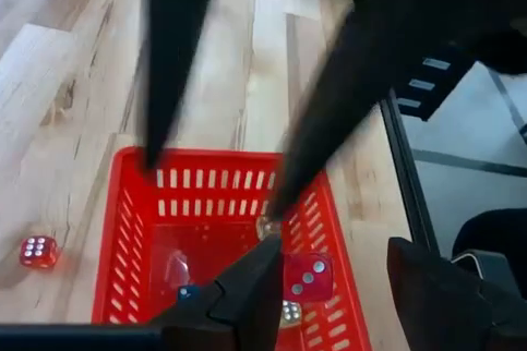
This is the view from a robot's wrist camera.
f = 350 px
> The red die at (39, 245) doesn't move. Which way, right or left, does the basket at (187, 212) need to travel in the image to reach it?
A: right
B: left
B
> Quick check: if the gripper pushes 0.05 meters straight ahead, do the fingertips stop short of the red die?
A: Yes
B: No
A
